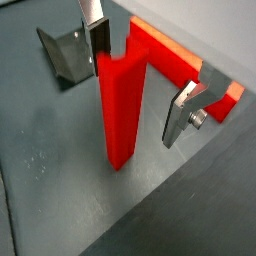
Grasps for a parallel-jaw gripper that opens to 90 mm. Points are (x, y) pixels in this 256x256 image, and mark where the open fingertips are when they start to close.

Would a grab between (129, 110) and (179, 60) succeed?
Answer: No

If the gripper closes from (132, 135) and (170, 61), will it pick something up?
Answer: No

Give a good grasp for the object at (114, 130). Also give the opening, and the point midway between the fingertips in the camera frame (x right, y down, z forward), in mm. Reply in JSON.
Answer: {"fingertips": [[87, 81], [158, 100]], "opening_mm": 70, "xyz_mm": [-3, -26, 149]}

